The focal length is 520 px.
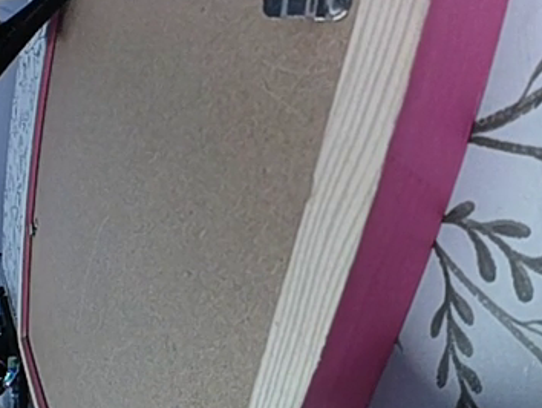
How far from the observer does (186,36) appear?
0.160 metres

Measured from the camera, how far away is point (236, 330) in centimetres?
13.0

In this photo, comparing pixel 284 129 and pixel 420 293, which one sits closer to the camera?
pixel 420 293

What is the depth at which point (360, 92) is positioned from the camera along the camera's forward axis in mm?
85

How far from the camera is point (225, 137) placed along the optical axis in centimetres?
13.7

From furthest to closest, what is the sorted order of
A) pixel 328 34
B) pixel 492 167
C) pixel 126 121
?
pixel 126 121 > pixel 328 34 > pixel 492 167

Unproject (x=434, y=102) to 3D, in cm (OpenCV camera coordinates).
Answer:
(2.6, -1.6, 8.1)

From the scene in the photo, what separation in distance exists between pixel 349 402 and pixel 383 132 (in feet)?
0.177

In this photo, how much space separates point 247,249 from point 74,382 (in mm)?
200

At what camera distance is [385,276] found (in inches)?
3.54

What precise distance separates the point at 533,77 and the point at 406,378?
0.192 ft

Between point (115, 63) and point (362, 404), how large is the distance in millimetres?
179

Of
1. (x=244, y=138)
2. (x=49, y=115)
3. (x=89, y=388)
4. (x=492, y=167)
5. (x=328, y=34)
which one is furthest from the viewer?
(x=49, y=115)

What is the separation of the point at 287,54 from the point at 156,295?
0.096 metres

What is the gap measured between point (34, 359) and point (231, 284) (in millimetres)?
330

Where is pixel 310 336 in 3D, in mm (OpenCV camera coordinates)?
(7, 24, 93)

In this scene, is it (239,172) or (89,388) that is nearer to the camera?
(239,172)

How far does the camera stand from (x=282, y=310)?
99mm

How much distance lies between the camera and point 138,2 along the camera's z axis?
0.653 ft

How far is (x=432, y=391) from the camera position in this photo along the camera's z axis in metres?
0.088

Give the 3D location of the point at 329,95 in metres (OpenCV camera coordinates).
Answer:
(0.012, -0.022, 0.103)

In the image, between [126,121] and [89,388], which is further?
[89,388]

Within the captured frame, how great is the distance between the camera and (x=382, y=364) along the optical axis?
0.098 meters
